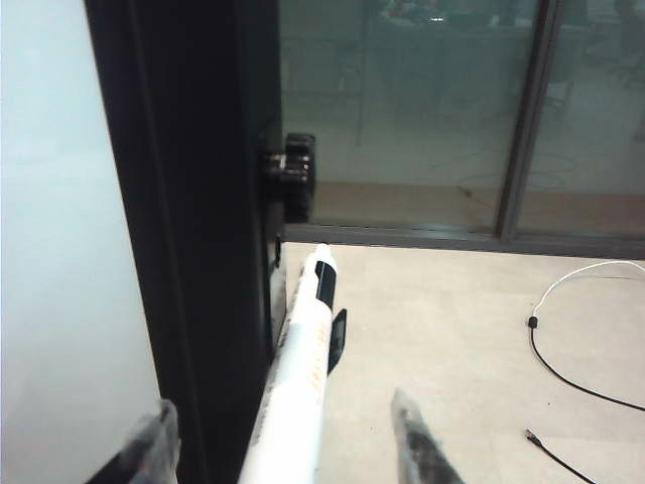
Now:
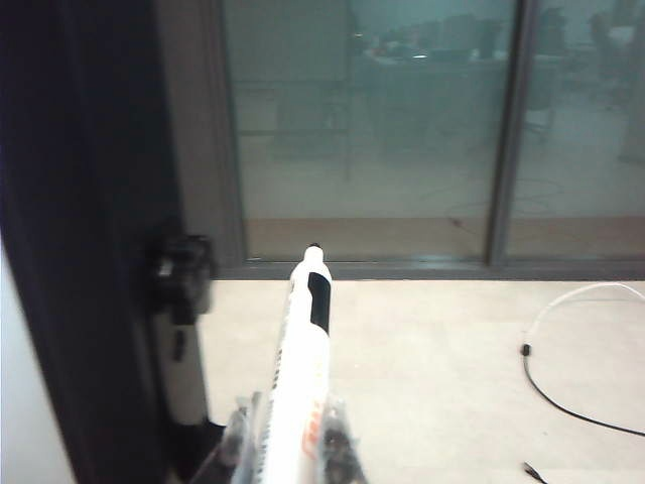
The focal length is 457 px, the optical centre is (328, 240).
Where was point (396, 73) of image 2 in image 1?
[416, 37]
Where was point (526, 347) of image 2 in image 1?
[533, 320]
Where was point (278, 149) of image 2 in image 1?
[292, 113]
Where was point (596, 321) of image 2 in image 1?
[603, 297]
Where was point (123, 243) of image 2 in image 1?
[252, 127]
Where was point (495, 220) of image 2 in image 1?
[508, 193]
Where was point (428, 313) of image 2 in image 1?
[436, 283]
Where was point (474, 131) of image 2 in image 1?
[492, 101]
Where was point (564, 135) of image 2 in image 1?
[584, 108]
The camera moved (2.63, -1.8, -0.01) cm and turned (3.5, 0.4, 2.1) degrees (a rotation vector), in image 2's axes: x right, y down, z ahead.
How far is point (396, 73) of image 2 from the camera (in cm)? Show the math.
Same point in image 1: (416, 37)
Lens distortion: small
Corrected for the turn = (416, 37) rotated by (-3.5, -0.4, -2.1) degrees = (404, 67)
Disparity in x = 404 − 396 = 8 px, too small to triangulate
Depth ≈ 164.2 cm
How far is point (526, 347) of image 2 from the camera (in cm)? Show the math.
Same point in image 1: (533, 320)
Lens distortion: small
Corrected for the turn = (533, 320) rotated by (-3.5, -0.4, -2.1) degrees = (535, 341)
Disparity in x = 535 − 526 = 9 px, too small to triangulate
Depth ≈ 150.0 cm
